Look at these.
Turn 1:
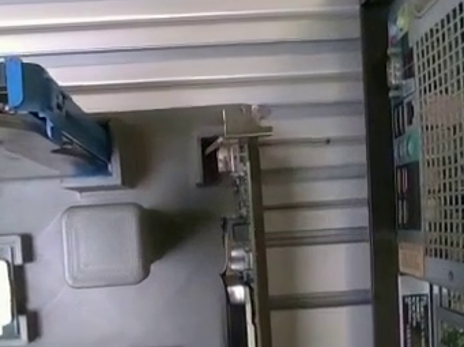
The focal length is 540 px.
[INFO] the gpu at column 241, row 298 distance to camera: 25 cm
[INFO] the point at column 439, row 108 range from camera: 26 cm
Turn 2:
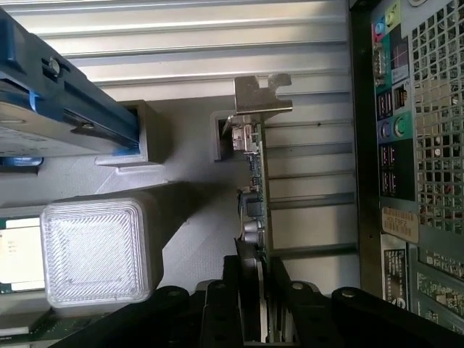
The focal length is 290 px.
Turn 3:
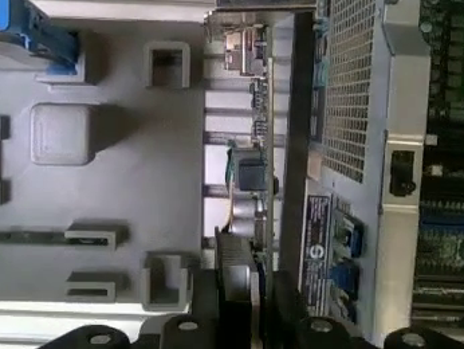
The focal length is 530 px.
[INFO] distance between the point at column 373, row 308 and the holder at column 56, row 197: 24 cm
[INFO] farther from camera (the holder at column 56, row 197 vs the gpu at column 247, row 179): the holder
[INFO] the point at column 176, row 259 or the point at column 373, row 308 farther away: the point at column 176, row 259
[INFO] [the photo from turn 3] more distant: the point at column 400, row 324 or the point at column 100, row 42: the point at column 100, row 42
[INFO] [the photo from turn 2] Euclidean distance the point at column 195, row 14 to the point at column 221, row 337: 22 cm
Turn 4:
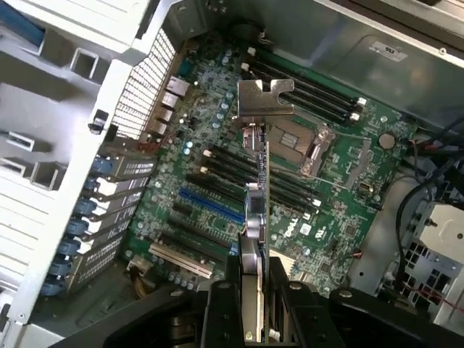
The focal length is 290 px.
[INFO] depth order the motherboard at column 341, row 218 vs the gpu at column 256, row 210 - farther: the motherboard
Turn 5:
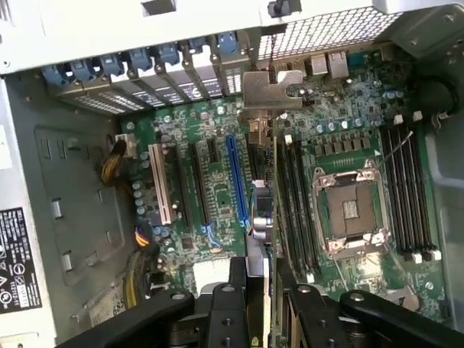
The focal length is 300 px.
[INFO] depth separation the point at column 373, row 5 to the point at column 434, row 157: 14 cm
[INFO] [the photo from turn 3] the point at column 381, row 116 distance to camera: 23 cm
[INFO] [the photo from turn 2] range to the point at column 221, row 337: 7 cm
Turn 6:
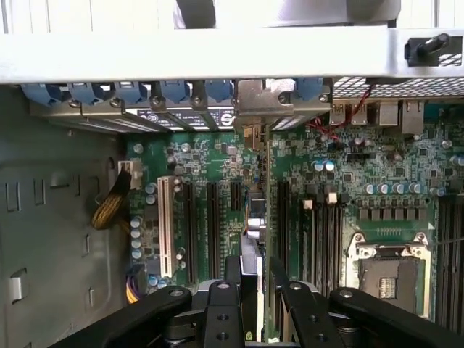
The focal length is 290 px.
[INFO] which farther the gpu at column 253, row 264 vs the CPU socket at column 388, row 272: the CPU socket
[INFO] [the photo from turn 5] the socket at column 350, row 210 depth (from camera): 32 cm
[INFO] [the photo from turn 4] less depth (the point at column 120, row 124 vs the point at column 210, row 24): the point at column 120, row 124
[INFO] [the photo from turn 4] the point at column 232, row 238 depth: 37 cm
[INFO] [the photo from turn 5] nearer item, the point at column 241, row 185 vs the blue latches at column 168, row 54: the blue latches at column 168, row 54
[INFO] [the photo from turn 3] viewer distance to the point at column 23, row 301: 39 cm
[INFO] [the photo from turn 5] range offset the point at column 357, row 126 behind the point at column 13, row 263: 13 cm
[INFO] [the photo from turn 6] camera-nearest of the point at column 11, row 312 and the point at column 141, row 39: the point at column 141, row 39
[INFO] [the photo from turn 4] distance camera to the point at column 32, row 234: 40 cm
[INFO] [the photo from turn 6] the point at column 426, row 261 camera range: 25 cm
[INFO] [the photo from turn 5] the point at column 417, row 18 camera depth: 22 cm
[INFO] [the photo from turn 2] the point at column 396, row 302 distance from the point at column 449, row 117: 14 cm
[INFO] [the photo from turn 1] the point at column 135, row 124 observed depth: 33 cm
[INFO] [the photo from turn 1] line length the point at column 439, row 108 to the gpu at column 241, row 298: 13 cm
